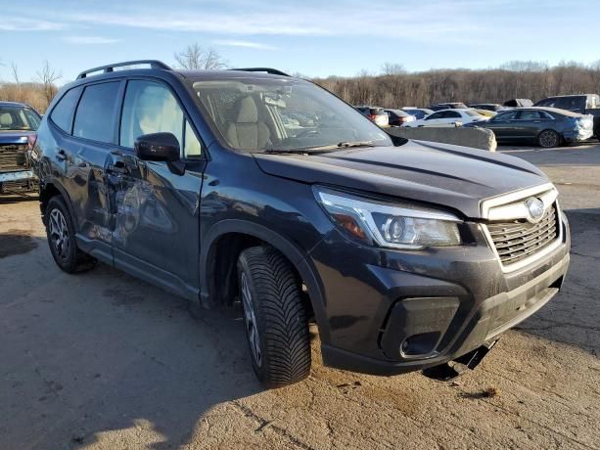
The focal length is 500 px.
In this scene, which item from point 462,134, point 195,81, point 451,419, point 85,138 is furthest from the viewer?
point 462,134

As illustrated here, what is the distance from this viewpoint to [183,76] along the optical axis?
11.3 feet

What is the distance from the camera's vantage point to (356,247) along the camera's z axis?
2261mm

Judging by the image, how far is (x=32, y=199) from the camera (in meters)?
9.44

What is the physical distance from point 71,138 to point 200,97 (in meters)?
1.90

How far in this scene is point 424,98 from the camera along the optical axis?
77.1 m

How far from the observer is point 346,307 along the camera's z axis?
2.32m

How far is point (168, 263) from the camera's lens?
3399 millimetres

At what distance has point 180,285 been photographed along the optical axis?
3333 mm

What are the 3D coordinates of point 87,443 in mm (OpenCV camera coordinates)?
(-1074, 1106, 2542)

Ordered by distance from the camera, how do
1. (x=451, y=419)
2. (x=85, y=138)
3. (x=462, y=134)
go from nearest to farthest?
(x=451, y=419) → (x=85, y=138) → (x=462, y=134)

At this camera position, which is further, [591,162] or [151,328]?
[591,162]

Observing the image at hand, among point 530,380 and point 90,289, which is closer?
point 530,380

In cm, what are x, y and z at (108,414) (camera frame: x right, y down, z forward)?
(-105, 104, 276)

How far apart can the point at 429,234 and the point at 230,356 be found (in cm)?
172

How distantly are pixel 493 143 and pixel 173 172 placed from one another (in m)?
9.12

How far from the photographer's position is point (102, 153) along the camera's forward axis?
401 centimetres

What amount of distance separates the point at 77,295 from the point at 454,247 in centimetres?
352

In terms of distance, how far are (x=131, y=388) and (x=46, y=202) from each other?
308cm

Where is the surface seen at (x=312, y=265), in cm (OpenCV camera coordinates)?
(6, 19, 240)

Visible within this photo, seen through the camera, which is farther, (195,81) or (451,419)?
(195,81)

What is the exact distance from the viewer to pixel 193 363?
3.28 meters

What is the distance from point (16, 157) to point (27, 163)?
199mm
